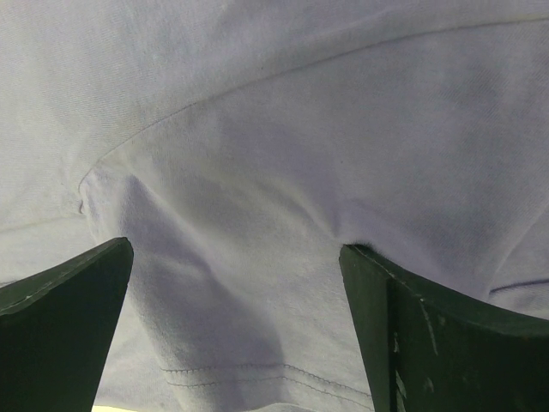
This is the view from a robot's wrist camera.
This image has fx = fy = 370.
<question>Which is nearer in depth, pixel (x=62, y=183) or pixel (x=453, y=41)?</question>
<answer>pixel (x=453, y=41)</answer>
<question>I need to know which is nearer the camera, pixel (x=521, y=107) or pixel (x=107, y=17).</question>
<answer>pixel (x=521, y=107)</answer>
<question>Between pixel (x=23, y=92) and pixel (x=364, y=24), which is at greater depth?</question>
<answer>pixel (x=23, y=92)</answer>
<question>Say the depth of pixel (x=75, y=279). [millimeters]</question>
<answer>99 mm</answer>
